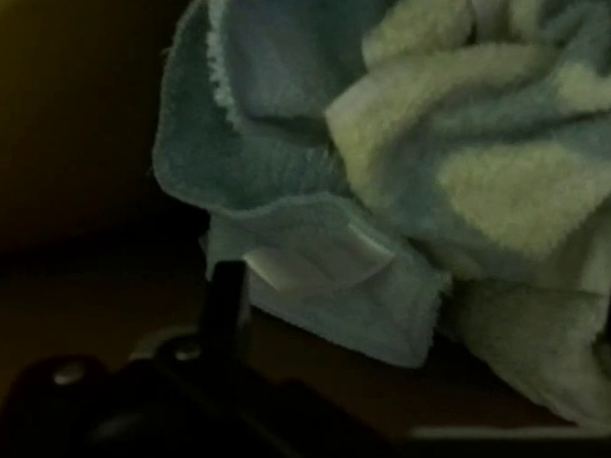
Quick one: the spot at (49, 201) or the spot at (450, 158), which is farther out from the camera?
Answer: The spot at (49, 201) is the farther one.
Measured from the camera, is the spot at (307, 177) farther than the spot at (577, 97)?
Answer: Yes
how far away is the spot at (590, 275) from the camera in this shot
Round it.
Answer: Roughly 19 centimeters.
